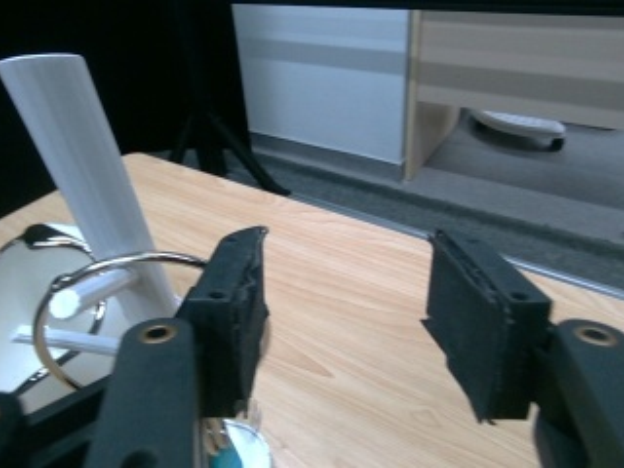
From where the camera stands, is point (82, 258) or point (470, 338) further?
point (82, 258)

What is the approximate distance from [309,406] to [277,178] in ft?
4.93

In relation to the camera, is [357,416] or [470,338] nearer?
[470,338]

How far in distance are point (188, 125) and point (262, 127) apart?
0.38 meters

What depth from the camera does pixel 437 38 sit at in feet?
4.23

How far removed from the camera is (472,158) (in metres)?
1.72

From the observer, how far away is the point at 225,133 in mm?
1635

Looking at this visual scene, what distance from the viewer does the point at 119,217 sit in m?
0.13

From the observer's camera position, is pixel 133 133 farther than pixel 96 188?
Yes

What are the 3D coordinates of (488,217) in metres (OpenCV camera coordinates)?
(0.593, -0.056, 1.423)

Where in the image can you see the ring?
[108,293]

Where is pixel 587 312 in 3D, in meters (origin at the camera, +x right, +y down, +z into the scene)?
(0.229, 0.066, 0.350)

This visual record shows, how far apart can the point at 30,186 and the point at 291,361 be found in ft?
3.67

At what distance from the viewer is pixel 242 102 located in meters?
1.73

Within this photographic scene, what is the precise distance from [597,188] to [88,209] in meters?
1.75

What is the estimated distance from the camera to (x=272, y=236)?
0.47 m

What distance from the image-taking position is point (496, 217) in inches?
55.86

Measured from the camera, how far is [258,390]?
31.7cm
